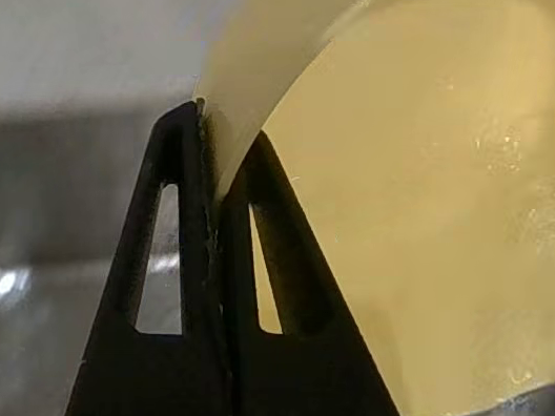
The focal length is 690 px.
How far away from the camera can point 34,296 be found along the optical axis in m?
0.536

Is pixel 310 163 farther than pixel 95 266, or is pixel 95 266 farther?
pixel 95 266

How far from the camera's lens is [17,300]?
53.1 centimetres

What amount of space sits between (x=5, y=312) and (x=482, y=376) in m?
0.440

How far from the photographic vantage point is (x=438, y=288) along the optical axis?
18.4 centimetres

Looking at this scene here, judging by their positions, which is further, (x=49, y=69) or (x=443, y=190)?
(x=49, y=69)

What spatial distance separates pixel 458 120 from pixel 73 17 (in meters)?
0.291

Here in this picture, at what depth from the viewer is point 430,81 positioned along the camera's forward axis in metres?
0.174

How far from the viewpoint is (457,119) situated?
0.180 metres

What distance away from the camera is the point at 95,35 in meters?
0.399

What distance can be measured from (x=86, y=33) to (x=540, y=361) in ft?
1.037

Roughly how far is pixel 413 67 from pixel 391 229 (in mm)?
41

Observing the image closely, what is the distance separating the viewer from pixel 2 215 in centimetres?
45.6

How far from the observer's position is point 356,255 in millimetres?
182

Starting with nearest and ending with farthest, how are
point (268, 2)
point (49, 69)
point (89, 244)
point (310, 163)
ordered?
1. point (268, 2)
2. point (310, 163)
3. point (49, 69)
4. point (89, 244)

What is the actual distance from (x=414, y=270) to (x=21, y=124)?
0.263 m

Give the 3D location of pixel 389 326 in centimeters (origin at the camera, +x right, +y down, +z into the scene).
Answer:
(2.6, 2.8, 18.0)

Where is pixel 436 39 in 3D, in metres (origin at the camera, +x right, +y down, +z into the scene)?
(0.036, -0.040, 0.169)

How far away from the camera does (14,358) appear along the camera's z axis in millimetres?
512

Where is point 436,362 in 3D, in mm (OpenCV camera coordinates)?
(36, 36, 176)

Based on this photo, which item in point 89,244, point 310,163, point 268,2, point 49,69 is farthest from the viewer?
point 89,244

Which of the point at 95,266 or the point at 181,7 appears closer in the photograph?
the point at 181,7
